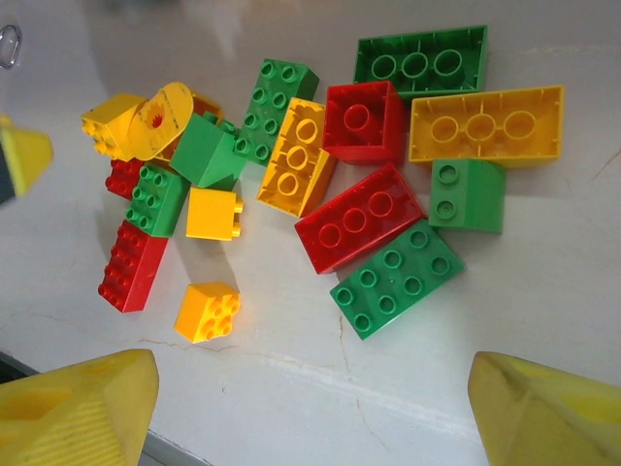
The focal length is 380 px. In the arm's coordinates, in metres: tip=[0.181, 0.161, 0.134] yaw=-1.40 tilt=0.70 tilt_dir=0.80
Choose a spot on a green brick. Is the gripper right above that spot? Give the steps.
Green brick: pixel (417, 262)
Where the gripper would land: (414, 313)
Offset right in the picture ≈ 0.006 m
Offset up in the picture ≈ 0.027 m
Picture right, in the arm's axes = (cos(yaw), sin(yaw)) = (cos(-1.40), sin(-1.40)) = (0.170, -0.985)
Picture up, in the arm's axes = (-sin(yaw), cos(yaw)) = (0.985, 0.170)
Move = offset right * picture right + offset up * picture up = 0.006 * (0.170, -0.985) + 0.027 * (0.985, 0.170) = (0.028, -0.001) m
Target = tip + move = (0.181, 0.161) + (0.028, -0.001) = (0.209, 0.160) m
Distance to move = sqrt(0.028^2 + (-0.001)^2) = 0.028 m
Lined up (within 0.02 m)? 0.028 >= 0.02, so no
